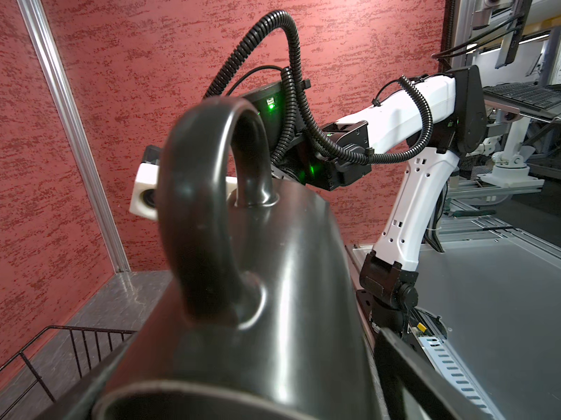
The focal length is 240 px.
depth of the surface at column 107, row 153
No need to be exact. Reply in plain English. The depth is 26 inches.
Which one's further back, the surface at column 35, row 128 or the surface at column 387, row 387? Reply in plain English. The surface at column 35, row 128 is further away.
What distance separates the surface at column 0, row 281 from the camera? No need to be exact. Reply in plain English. Estimated at 17 inches.
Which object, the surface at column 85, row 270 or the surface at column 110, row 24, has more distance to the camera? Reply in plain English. It would be the surface at column 85, row 270.
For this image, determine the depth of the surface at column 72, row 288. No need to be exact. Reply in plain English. Roughly 24 inches.
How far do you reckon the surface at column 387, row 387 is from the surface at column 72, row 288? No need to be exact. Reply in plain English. About 32 inches apart.
